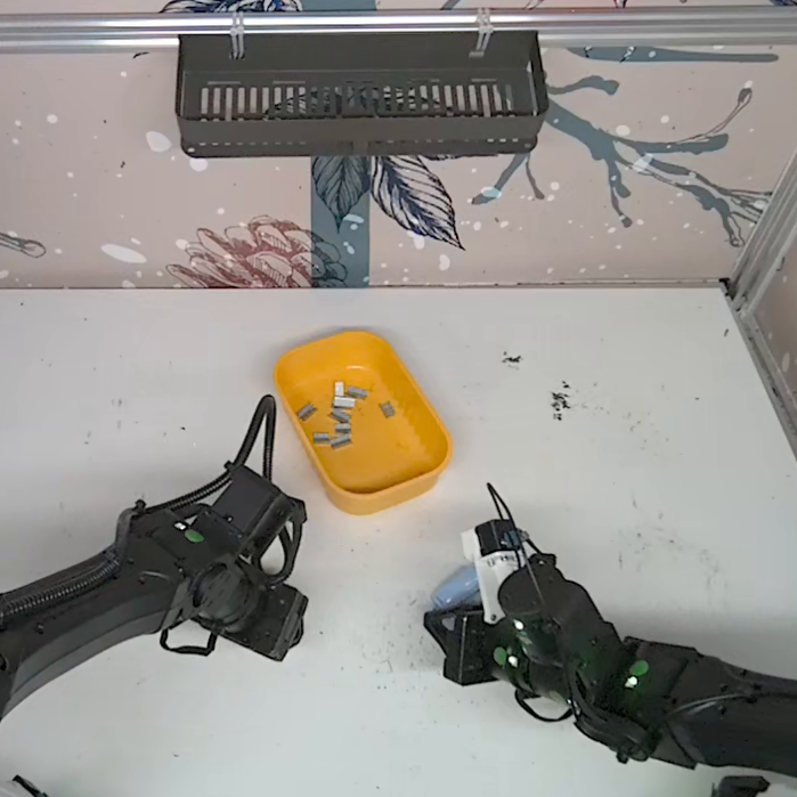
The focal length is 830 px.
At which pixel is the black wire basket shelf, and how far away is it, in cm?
(269, 100), 108.0 cm
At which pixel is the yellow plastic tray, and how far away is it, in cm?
(367, 434), 107.6 cm
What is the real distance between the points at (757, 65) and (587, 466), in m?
0.531
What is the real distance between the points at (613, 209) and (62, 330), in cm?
81.3
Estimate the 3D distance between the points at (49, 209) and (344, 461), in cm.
54.4
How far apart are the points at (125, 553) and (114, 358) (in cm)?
60.2
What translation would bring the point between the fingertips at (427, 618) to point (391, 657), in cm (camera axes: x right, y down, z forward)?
-3.3, 5.2, 3.3
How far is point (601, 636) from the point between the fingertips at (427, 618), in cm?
22.8
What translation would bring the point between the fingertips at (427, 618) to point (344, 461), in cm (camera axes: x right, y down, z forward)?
-7.6, -14.0, 18.3
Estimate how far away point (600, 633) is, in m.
0.662
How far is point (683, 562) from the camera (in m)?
0.960
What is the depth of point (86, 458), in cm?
107.7
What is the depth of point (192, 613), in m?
0.648
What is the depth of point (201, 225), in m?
1.198
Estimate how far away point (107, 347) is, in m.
1.202
